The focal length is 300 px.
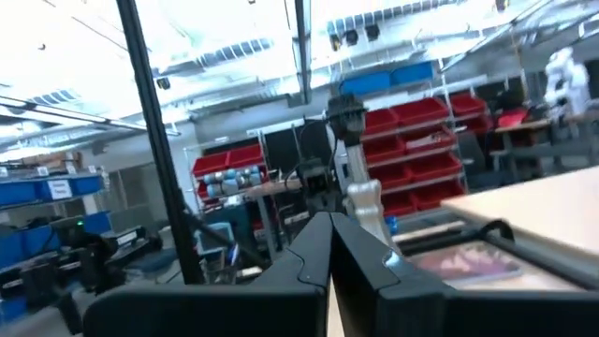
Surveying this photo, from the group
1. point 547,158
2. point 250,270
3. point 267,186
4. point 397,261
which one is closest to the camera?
point 397,261

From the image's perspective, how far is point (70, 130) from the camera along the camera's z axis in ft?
15.370

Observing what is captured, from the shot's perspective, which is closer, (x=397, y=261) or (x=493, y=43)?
(x=397, y=261)

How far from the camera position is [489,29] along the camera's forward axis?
14.650 ft

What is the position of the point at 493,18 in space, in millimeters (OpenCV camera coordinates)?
(2814, -2217, 4365)

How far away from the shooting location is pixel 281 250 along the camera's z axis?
279.2 centimetres

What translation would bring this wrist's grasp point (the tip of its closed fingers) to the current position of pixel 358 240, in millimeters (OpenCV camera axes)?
(5, 0, -29)

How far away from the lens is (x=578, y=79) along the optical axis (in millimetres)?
2579

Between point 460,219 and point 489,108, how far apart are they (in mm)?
3848

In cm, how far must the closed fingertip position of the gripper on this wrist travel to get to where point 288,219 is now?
50.5

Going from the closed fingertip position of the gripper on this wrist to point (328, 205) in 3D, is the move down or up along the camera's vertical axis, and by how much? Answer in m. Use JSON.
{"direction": "down", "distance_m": 0.050}

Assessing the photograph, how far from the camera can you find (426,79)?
335.0 centimetres

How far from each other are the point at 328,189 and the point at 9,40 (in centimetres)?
452.4

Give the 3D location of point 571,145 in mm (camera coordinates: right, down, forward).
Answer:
(2531, -227, 2796)

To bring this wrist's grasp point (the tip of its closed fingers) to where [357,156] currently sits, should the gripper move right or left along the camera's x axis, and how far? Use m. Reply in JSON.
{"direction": "right", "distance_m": 0.052}

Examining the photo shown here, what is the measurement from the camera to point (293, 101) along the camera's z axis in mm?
5041

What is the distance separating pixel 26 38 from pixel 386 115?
4158mm

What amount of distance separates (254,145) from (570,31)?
500.8 centimetres

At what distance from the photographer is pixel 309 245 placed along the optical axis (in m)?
0.076

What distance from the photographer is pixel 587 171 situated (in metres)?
1.065

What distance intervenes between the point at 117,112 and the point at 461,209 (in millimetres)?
5233

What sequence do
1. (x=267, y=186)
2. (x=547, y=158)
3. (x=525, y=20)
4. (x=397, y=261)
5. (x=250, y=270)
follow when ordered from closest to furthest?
(x=397, y=261)
(x=250, y=270)
(x=267, y=186)
(x=547, y=158)
(x=525, y=20)

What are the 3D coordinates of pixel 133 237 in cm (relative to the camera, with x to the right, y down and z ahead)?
(-51.2, 20.6, 91.4)

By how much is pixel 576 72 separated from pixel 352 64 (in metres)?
2.694

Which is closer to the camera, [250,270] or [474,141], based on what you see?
[250,270]

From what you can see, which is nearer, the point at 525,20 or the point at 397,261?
the point at 397,261

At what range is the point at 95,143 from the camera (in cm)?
480.4
